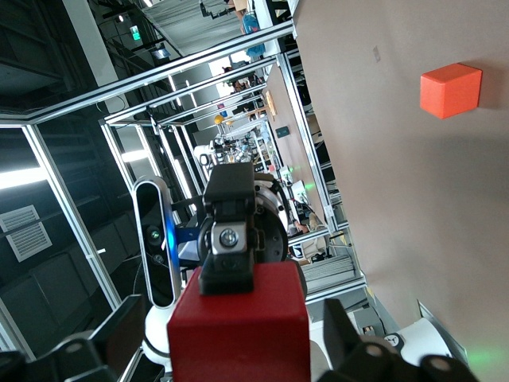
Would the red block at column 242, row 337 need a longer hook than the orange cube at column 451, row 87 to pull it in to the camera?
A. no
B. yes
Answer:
A
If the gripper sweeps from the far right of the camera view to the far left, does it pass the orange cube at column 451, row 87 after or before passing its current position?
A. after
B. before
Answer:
B
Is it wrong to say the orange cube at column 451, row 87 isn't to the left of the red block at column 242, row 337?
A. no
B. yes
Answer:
A
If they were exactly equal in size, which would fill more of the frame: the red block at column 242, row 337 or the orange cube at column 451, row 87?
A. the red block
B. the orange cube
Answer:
A
